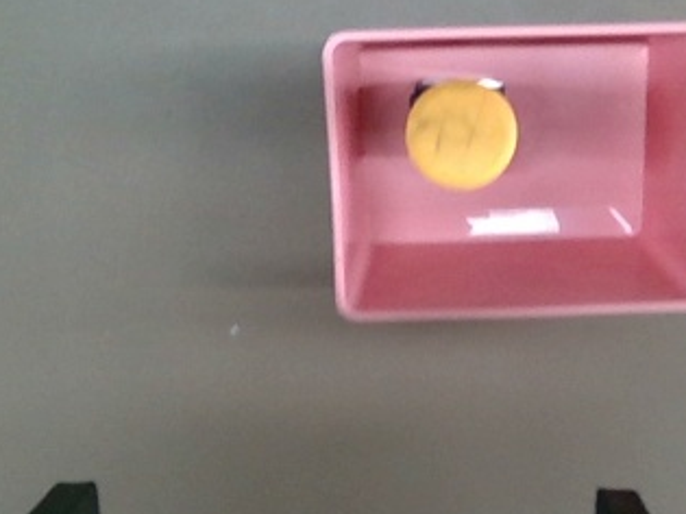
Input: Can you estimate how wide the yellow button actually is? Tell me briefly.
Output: Somewhere near 1.5 in.
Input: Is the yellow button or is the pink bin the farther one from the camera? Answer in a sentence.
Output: The pink bin is further.
